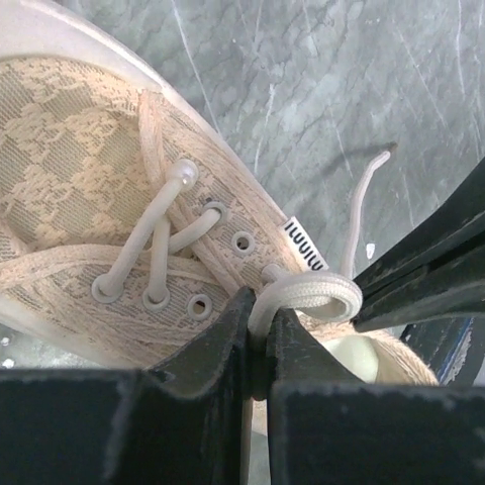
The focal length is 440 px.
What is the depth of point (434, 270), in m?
0.105
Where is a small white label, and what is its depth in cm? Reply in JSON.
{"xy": [303, 248], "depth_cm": 16.3}
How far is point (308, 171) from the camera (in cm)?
24.1
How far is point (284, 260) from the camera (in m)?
0.160
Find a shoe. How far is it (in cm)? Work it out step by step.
Position in the image: (59, 199)
Edges: (16, 329), (157, 74)
Size in the image = √((157 - 16)² + (329 - 74)²) = 291 px
Physical size ≈ 8.7 cm
Depth = focal length × physical size / size in the image = 440 × 8.7 / 291 = 13.2 cm
